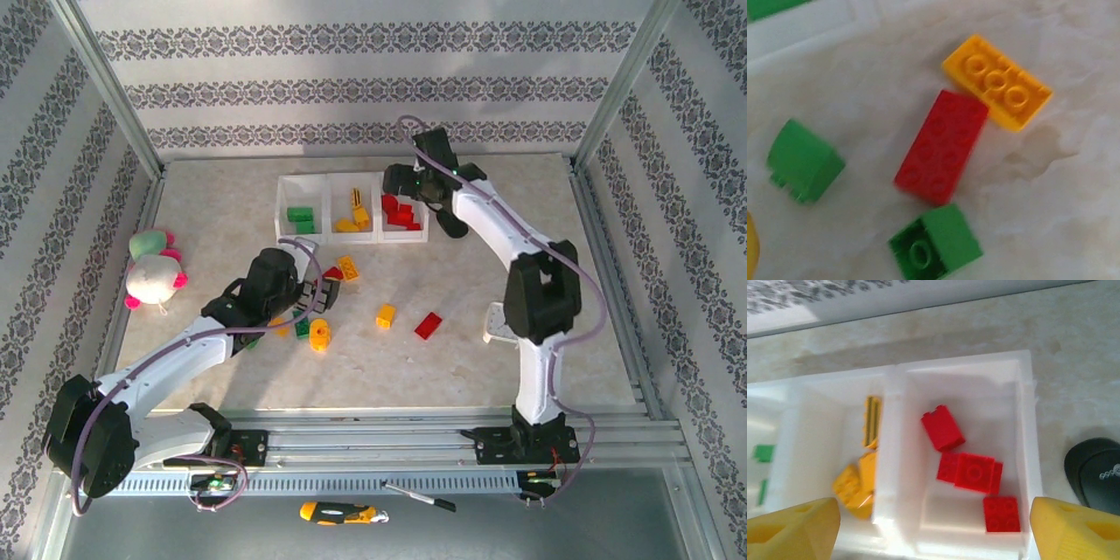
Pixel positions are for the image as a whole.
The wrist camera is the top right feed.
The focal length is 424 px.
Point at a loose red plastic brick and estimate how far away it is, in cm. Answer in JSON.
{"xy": [941, 144], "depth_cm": 24.0}
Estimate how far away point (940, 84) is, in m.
0.281
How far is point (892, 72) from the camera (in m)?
0.284
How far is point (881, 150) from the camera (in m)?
0.259
